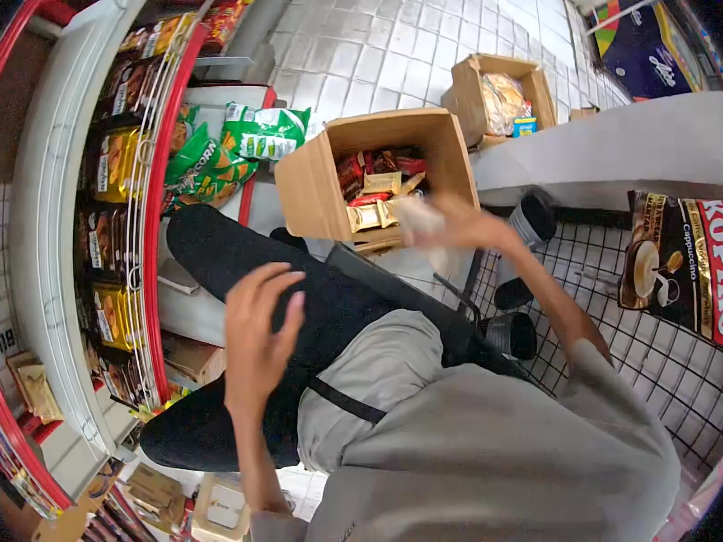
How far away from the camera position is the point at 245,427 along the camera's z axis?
29.5 centimetres

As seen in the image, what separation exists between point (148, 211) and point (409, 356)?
1.756ft

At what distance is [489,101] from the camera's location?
2.310 ft

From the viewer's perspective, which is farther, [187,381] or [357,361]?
[187,381]

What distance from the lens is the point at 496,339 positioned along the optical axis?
2.088 ft

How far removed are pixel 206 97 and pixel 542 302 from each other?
43.45 inches

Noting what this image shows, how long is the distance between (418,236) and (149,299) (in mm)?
531

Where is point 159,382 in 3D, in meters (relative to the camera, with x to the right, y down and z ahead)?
(-0.468, 0.261, 0.482)

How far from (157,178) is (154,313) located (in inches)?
10.93

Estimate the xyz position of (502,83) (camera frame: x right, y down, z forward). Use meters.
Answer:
(0.492, -0.646, 0.704)

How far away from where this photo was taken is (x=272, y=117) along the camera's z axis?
2.255ft

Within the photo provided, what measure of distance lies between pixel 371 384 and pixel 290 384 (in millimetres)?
177

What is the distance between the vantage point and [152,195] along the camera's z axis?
0.40 meters

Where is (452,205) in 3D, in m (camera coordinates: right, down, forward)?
(0.138, -0.099, 0.400)

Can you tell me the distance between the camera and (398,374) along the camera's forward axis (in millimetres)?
398

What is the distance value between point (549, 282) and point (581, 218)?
34.4 cm

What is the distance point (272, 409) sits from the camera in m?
0.49

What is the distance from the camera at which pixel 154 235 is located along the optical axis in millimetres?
428

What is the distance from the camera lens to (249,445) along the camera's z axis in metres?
0.30
